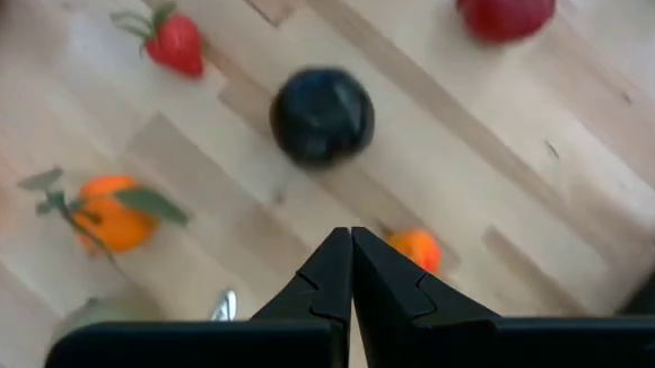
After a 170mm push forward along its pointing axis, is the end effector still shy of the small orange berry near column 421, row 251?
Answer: nope
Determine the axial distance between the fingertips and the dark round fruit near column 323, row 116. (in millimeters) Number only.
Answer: 87
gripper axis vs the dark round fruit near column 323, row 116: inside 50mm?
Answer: yep
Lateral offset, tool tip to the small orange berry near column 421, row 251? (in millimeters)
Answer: 46 to the right
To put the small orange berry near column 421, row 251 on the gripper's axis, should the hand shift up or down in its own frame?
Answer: down
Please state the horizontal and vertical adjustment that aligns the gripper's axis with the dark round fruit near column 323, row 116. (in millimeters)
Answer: 10 to the left / 22 up
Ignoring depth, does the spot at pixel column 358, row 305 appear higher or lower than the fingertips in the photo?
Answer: lower
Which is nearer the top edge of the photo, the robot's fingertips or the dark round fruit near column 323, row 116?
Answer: the dark round fruit near column 323, row 116
